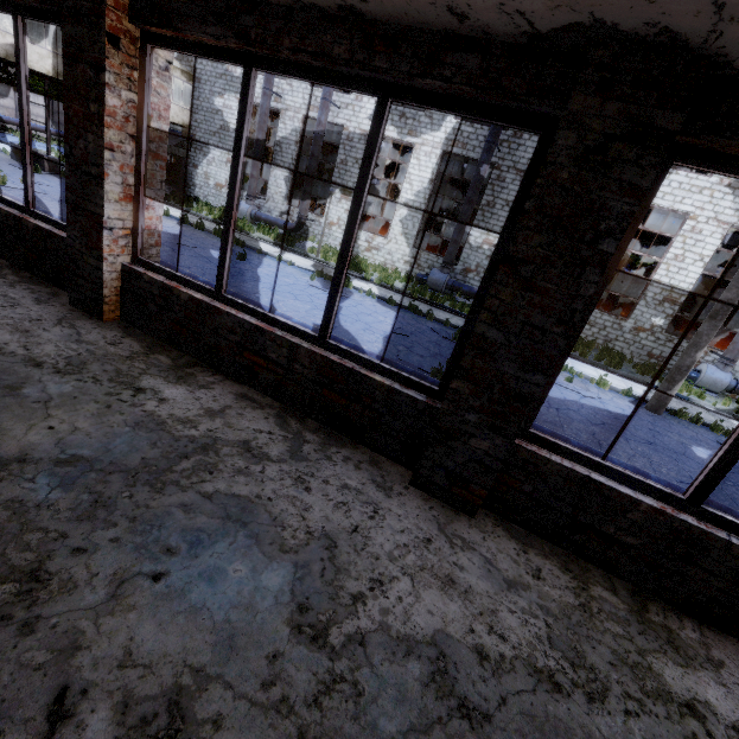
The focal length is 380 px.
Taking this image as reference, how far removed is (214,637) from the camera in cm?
182

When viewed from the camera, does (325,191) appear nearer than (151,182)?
No

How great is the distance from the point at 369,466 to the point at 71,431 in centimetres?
230

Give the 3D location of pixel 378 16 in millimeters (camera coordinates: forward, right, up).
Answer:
(2602, 62, 2412)

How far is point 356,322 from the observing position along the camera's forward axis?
11637 millimetres

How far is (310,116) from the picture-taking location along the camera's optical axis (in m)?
22.7

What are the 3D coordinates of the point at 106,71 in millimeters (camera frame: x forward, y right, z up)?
(3445, -2399, 2709)

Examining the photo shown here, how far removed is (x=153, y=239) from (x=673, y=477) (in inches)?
408

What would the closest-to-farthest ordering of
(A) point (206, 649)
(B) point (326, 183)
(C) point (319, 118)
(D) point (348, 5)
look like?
(A) point (206, 649) → (D) point (348, 5) → (C) point (319, 118) → (B) point (326, 183)

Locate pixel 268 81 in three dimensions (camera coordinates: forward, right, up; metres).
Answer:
(21.81, -5.81, 16.54)

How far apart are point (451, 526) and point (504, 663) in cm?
97

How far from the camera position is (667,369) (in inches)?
746

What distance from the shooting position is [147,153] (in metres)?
3.96

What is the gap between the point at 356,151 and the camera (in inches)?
870

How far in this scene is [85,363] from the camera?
355cm

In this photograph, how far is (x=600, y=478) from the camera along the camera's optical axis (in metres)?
2.92

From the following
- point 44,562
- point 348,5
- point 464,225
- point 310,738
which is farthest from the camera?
point 464,225

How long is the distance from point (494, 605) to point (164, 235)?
54.4 ft

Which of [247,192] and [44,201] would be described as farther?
[247,192]

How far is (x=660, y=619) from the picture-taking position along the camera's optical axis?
2.75m

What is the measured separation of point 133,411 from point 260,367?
1.18m

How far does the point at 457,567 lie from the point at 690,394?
18098 mm

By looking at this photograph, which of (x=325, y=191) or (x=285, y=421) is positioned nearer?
(x=285, y=421)
